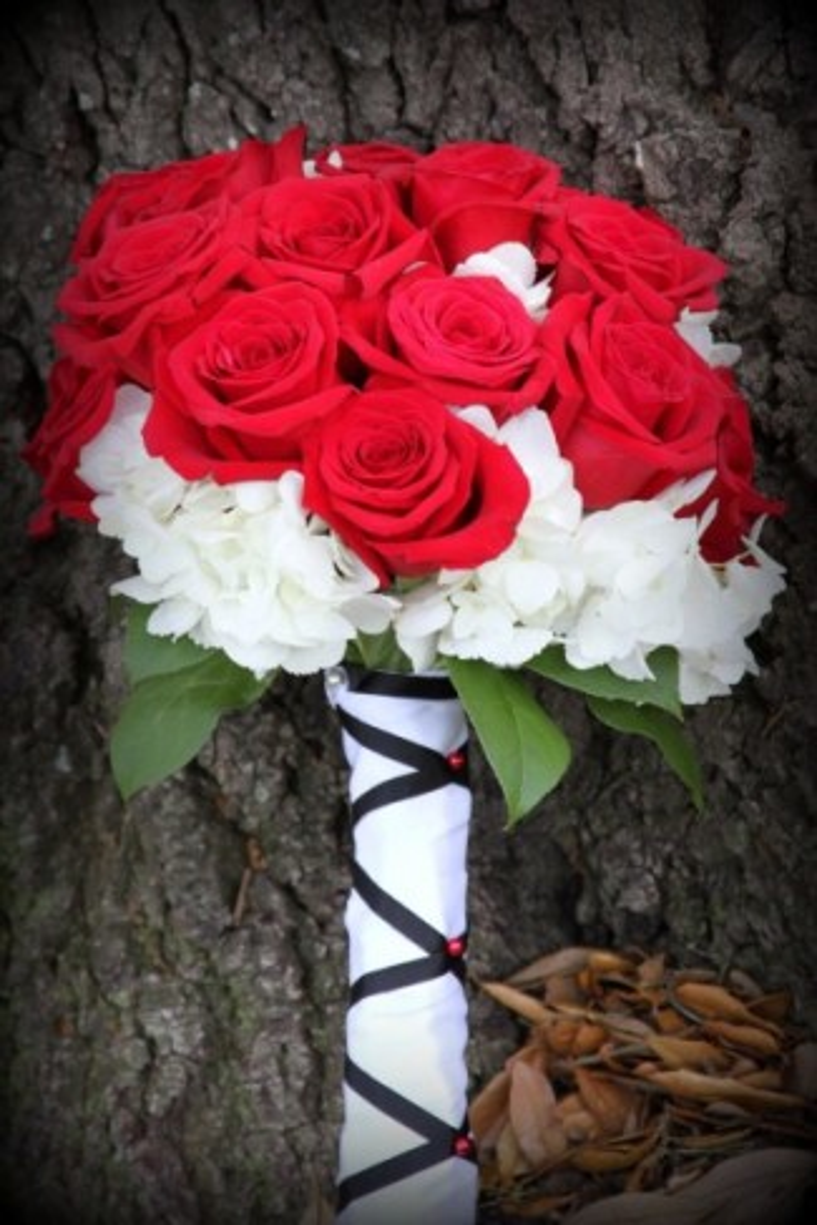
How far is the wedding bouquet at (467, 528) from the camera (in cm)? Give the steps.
Edges: (248, 143), (467, 1224)
Real span ≈ 36.9 cm
Span in pixels = √((467 - 248)² + (1224 - 143)²) = 1103 px
Focal length ≈ 2890 px
Depth = focal length · real span / span in pixels = 2890 · 36.9 / 1103 = 96.7 cm
